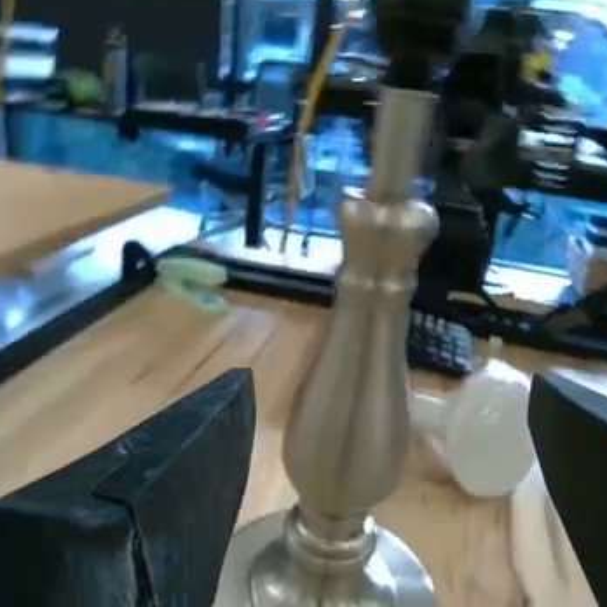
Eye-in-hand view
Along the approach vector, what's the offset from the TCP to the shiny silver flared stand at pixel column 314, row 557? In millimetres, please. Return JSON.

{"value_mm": 123}

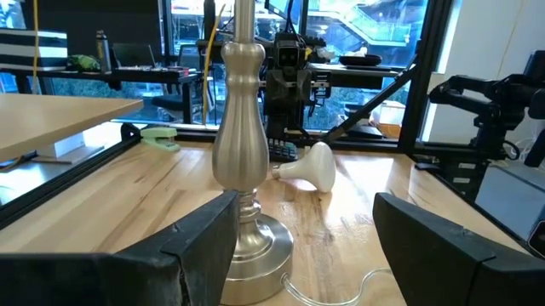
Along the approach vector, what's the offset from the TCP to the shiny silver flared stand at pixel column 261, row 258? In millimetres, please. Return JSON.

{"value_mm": 154}

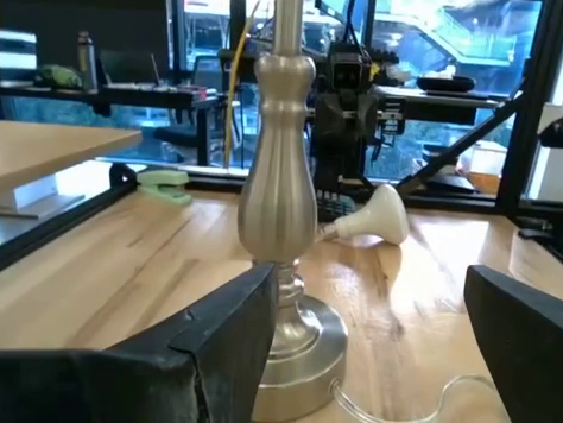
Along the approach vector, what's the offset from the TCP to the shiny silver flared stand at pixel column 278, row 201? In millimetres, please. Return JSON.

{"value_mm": 157}

